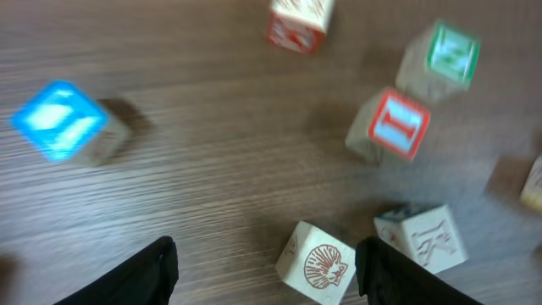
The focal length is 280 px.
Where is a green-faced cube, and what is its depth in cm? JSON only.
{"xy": [437, 68], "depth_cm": 15.6}
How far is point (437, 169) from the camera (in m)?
0.18
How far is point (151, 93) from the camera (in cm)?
17.0
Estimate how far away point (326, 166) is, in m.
0.17
